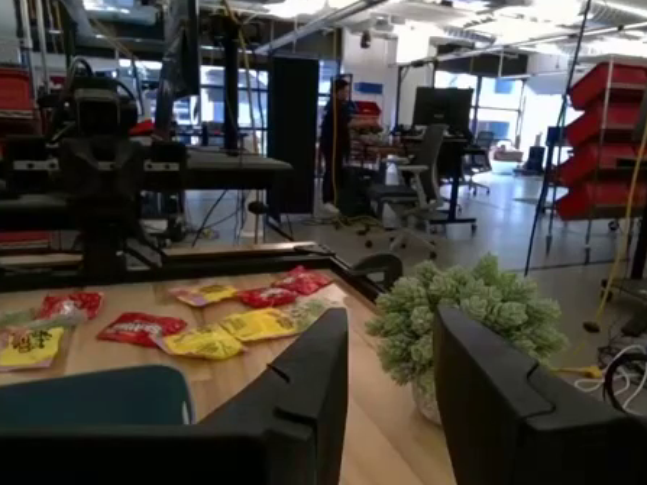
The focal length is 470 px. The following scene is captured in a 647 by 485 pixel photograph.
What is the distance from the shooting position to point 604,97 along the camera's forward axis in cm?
336.7

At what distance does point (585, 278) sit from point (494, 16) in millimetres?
3142

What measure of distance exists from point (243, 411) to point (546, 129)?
18.204 ft

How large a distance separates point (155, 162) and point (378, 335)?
35.0 centimetres

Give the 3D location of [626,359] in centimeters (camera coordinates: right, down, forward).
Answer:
(126.9, 49.2, 192.9)

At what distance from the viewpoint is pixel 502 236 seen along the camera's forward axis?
4.347 meters

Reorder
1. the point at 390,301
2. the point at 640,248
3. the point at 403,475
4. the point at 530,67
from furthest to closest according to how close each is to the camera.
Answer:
the point at 530,67 > the point at 640,248 > the point at 390,301 > the point at 403,475

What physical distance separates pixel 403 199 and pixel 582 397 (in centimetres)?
419.5

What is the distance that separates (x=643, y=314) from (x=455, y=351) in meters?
3.362

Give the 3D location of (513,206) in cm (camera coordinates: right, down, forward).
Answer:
(200.2, -38.1, 493.1)

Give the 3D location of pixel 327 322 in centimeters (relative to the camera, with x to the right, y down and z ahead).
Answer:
(0.1, 1.6, 9.7)

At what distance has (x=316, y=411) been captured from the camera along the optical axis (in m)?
0.063

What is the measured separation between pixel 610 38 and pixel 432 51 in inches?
74.45

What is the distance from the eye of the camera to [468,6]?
505.3cm

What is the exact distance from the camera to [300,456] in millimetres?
53

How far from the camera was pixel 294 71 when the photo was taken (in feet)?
12.773

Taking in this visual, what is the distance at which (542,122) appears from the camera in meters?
4.950

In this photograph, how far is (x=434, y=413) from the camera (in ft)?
1.273

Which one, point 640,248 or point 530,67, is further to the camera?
point 530,67

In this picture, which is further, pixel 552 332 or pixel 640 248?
pixel 640 248

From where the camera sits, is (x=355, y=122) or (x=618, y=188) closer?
(x=618, y=188)

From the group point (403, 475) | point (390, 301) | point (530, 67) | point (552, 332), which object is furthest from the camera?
point (530, 67)

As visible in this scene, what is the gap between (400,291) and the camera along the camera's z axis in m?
0.391
